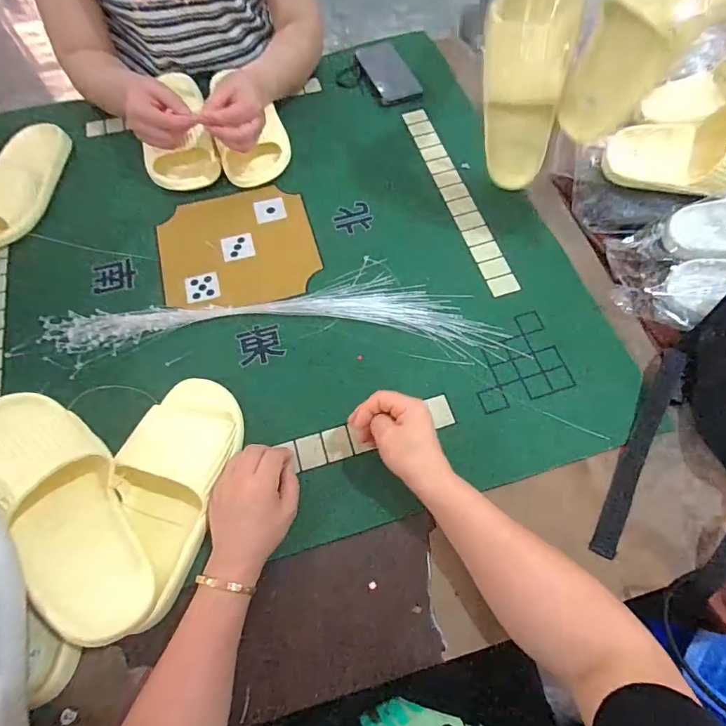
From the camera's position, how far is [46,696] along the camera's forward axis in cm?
40.2

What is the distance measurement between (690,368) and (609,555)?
0.808 ft

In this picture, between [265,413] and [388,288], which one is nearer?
[265,413]

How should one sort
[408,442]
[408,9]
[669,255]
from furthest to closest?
[408,9] > [669,255] > [408,442]

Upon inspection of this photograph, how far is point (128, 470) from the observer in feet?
1.506

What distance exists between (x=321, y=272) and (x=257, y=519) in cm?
35.7

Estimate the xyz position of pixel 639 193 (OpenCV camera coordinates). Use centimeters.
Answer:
(38.8, -23.5, 60.4)

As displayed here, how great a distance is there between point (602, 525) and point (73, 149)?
991 millimetres

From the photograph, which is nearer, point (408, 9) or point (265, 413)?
point (265, 413)

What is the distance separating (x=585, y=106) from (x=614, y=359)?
0.298 m

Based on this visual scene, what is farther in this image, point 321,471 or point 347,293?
point 347,293

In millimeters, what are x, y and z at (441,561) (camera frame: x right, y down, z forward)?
(82, 205, 430)

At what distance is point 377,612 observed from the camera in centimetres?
41.7

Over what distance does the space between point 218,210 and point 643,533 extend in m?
0.715

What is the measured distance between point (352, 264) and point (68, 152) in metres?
0.557

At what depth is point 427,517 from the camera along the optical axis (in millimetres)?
449

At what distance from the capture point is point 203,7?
811 mm

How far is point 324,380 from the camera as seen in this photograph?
554mm

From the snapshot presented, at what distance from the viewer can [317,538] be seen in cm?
45.6

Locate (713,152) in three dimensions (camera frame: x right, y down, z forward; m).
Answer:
(0.450, -0.269, 0.549)

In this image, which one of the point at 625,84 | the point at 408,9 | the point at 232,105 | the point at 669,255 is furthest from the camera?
the point at 408,9

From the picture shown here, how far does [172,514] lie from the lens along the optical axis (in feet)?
1.534

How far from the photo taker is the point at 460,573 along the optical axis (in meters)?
0.420
